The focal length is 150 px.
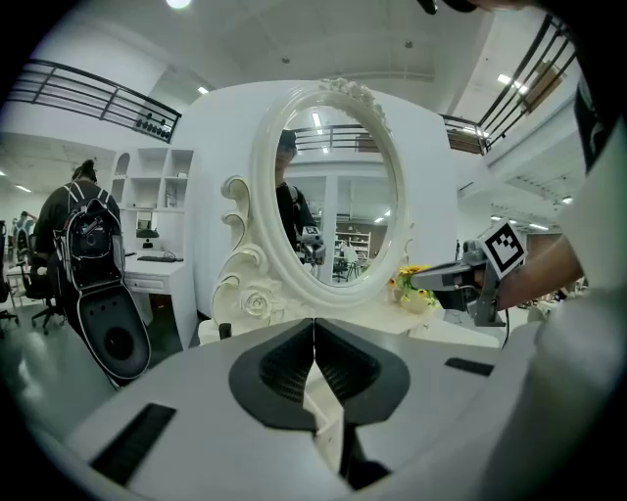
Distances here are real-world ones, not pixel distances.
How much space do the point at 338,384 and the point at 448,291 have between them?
0.232 m

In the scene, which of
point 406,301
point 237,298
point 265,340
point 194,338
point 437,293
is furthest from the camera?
point 194,338

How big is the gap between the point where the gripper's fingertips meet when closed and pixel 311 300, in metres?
0.224

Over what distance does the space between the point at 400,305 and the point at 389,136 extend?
2.017ft

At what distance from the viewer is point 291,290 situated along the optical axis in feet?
0.995

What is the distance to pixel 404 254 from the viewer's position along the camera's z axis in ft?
1.652

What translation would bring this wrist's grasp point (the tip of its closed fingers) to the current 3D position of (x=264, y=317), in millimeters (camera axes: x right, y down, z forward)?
(-102, 79, 153)

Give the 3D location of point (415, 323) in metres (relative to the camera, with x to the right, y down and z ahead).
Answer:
(0.318, 0.231, 0.375)

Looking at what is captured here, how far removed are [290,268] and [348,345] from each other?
0.763 feet

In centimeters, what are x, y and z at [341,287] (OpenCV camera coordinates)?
(8.0, 10.7, 40.1)

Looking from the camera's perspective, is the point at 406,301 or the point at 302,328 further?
the point at 406,301

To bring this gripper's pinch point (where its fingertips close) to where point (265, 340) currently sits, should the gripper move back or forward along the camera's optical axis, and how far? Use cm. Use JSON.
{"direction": "back", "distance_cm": 4.0}

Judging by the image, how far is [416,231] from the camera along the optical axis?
0.541 meters

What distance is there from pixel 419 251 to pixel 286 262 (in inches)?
22.55

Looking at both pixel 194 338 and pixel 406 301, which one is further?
pixel 194 338

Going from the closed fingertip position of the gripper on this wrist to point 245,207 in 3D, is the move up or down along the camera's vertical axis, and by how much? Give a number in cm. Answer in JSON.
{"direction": "up", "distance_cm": 12.7}

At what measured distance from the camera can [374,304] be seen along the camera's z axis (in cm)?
44.9

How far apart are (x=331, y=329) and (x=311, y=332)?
0.73 inches

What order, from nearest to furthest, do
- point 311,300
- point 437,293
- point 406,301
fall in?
point 437,293 < point 311,300 < point 406,301

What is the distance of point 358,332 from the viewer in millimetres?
78

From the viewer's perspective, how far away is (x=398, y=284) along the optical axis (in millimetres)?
474

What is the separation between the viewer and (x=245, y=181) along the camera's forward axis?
0.759 feet

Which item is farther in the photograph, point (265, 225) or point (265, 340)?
point (265, 225)

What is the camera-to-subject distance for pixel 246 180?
0.761 feet

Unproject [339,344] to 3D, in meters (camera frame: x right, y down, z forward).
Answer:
(0.015, 0.054, 0.073)

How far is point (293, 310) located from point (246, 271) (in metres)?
0.137

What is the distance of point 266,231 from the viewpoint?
262 mm
